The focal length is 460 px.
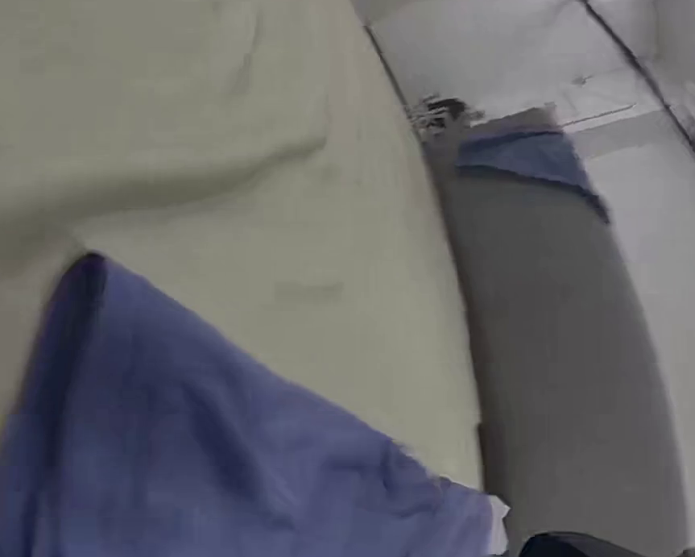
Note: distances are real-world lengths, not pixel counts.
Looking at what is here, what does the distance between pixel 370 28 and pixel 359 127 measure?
753.8 centimetres

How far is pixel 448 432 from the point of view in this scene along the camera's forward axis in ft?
2.162

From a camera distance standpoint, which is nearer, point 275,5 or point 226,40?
point 226,40

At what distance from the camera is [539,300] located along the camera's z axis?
1.188 metres

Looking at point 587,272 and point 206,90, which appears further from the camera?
point 587,272

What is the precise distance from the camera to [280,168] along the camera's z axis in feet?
0.940

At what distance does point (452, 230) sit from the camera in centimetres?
141.2

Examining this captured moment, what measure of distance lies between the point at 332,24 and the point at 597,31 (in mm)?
8731

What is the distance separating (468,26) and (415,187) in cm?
746.9

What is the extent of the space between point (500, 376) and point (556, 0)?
7.933m

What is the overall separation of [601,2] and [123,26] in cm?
903.3

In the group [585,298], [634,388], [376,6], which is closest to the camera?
[634,388]

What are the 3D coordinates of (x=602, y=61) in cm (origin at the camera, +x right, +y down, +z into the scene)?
(495.1, -403.5, 736.1)

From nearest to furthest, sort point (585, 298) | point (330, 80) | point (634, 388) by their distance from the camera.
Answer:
point (330, 80) < point (634, 388) < point (585, 298)

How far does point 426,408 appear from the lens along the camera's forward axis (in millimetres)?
542

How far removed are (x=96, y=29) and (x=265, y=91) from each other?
6.18 inches

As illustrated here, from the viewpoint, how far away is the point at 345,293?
0.341 meters

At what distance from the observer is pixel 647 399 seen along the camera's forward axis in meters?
0.952

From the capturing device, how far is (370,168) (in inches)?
21.65

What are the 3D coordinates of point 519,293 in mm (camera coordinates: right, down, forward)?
(473, 36, 1220)

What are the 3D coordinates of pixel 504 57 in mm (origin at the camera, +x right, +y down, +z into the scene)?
(2932, -3900, 7458)

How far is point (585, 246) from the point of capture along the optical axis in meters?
1.211

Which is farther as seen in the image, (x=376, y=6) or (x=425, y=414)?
(x=376, y=6)
